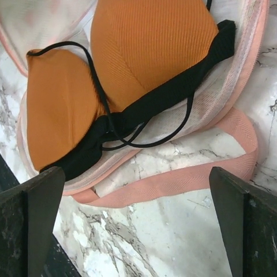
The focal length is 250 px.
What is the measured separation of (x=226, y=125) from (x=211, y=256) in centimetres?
9.9

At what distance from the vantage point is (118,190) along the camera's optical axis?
243 mm

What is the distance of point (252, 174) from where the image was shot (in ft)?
0.556

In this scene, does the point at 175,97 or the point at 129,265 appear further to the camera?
the point at 129,265

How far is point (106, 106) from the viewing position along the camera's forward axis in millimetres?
225

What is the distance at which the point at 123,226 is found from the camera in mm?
244

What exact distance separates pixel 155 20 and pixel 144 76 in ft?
0.132

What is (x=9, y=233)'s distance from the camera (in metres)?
0.090

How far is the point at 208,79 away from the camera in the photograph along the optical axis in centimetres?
16.4

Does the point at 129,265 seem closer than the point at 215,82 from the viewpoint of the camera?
No

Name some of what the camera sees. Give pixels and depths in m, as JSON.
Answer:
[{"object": "pink edging", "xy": [177, 181], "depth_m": 0.203}, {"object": "bra", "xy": [147, 46], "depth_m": 0.179}]

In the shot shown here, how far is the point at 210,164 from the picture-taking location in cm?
18.6

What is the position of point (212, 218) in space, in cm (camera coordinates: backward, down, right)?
(-18.6, 6.1, 5.6)

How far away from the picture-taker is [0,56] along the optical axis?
0.472 meters

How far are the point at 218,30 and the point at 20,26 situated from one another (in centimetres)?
34.5

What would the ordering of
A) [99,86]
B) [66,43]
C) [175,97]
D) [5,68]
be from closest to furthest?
1. [175,97]
2. [99,86]
3. [66,43]
4. [5,68]

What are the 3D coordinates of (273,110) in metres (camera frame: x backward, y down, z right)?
(-0.164, -0.019, 0.091)

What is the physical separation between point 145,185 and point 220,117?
0.295 ft
